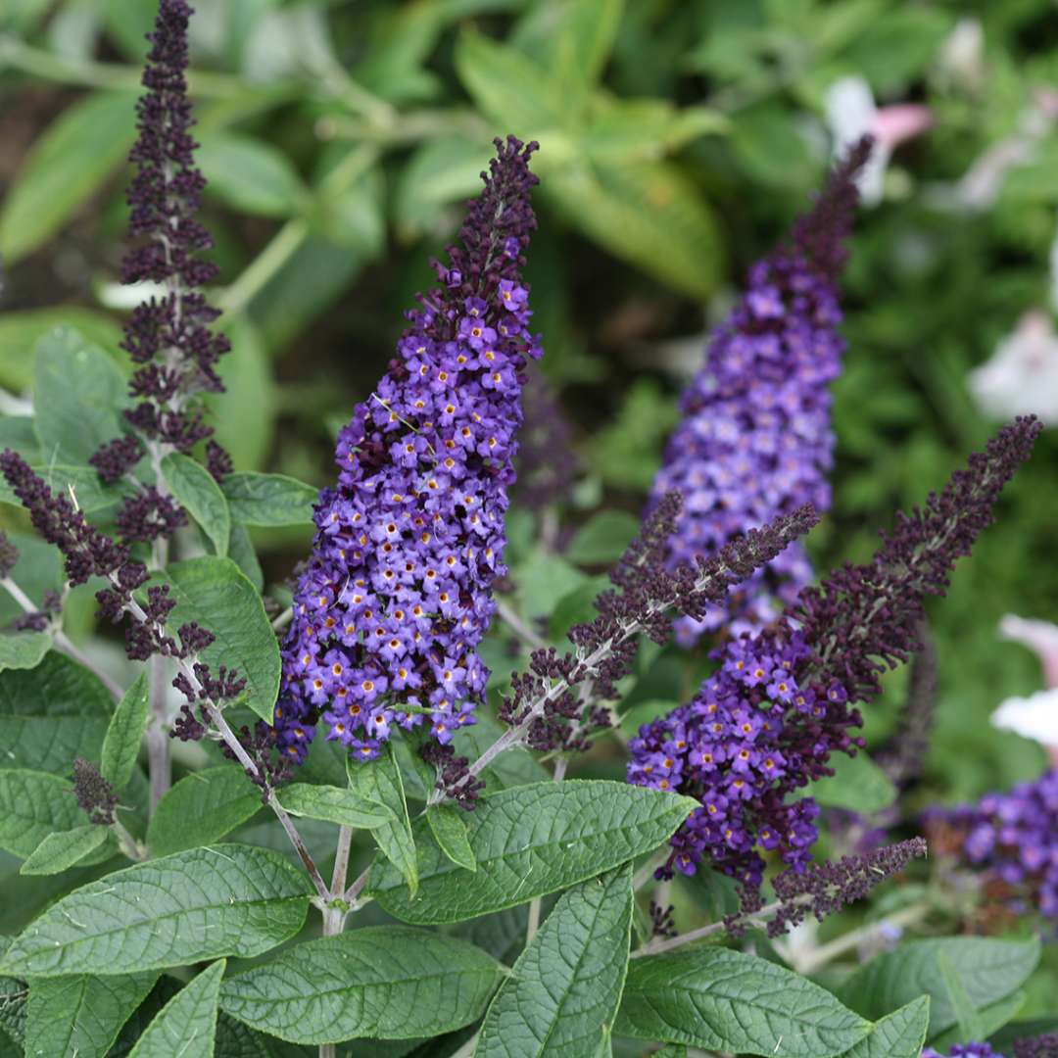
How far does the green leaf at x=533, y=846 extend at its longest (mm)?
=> 95 millimetres.
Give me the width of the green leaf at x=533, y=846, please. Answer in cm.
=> Something like 3.1 centimetres.
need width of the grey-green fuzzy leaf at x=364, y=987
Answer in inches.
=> 1.2 inches wide.
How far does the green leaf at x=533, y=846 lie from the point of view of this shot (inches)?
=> That's 22.8 inches.
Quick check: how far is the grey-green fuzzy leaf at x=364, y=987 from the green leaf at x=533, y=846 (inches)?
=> Around 2.5 inches.
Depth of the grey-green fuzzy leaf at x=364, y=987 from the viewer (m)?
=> Roughly 0.574 metres.
